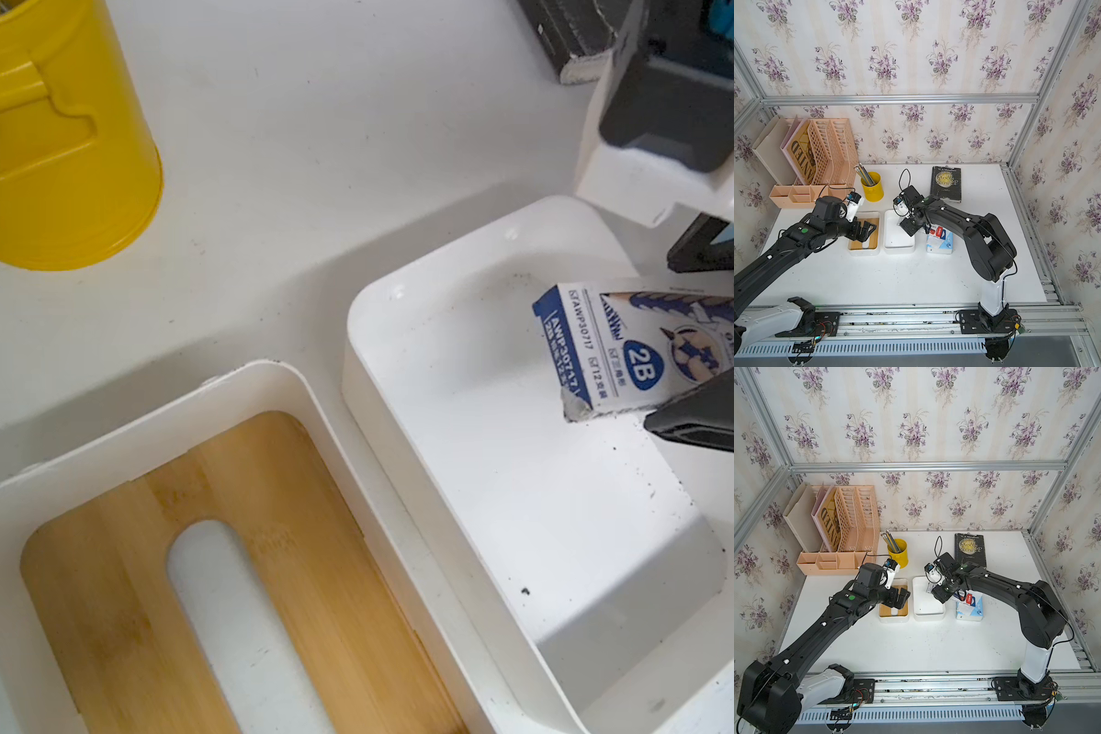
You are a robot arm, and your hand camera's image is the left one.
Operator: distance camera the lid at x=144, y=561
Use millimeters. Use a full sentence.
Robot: The distance between the lens and the lid at x=144, y=561 is 246 millimeters.
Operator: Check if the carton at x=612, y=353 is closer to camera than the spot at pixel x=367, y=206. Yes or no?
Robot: yes
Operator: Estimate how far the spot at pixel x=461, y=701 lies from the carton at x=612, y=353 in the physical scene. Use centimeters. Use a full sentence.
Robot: The segment joining the carton at x=612, y=353 and the spot at pixel x=461, y=701 has a length of 13.1 centimeters.
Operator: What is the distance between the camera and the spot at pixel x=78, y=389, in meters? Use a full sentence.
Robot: Relative to the camera, the spot at pixel x=78, y=389 sits at a depth of 0.278 meters.
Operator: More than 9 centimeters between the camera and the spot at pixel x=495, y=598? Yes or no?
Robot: yes
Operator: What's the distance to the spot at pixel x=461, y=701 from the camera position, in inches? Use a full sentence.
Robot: The estimated depth of the spot at pixel x=461, y=701 from the camera is 8.5 inches.
